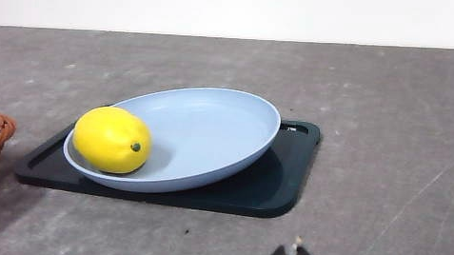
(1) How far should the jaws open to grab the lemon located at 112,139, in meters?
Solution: Around 0.065 m, I'd say.
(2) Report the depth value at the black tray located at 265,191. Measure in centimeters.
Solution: 36.6 cm, roughly.
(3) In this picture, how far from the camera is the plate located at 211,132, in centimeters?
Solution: Maybe 45.1 cm.
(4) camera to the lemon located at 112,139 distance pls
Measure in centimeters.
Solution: Maybe 35.3 cm.
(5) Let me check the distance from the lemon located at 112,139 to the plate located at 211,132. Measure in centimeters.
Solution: About 11.7 cm apart.
